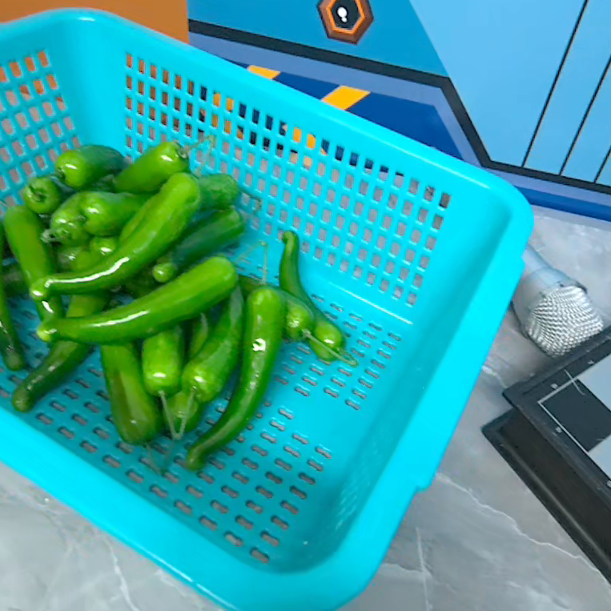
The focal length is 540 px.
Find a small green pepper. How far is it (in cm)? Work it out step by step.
Pixel: (263, 318)
Edges: (216, 451), (277, 294)
Size in pixels = √((277 - 216)² + (451 - 294)²) = 168 px
Real size ≈ 8.6 cm
Distance from the camera = focal length · real size / size in pixels = 540 · 8.6 / 168 = 27.6 cm
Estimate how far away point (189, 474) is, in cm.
28.1
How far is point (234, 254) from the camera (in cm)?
39.3
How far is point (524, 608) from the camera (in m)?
0.271
